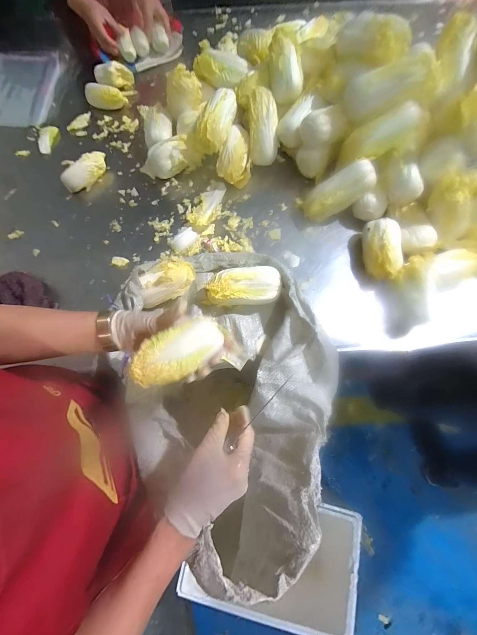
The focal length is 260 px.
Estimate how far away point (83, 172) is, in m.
0.650
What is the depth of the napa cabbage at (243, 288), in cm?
54.0
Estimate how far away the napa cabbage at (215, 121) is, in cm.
62.6
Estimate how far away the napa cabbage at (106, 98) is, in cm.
75.8
